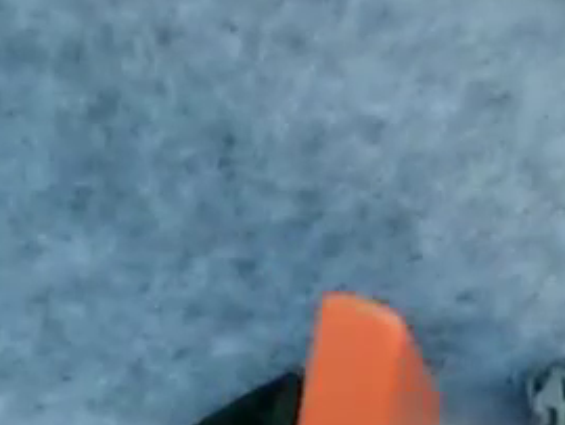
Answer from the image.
depth from camera for pixel 551,275
Answer: It's 10.9 cm away.
Estimate how far from the lens pixel 350,179 is.
Answer: Roughly 10.5 cm.
How far does pixel 551,275 sit from pixel 490,174?
Answer: About 1.5 cm, straight-line.
Say whether pixel 490,277 is located less than 5 cm from the camera that shot this. Write 1 for yes and 0 for no.
Answer: 0
Between pixel 350,179 and pixel 509,93, how far is it?
Answer: Approximately 2.0 cm.
Report the depth value at pixel 490,174.
Answer: 10.3 cm or so.
Let me know the depth of pixel 256,47.
Answer: The depth is 9.8 cm.
At what distance from the camera does pixel 509,93 appear?
Answer: Approximately 9.9 cm.
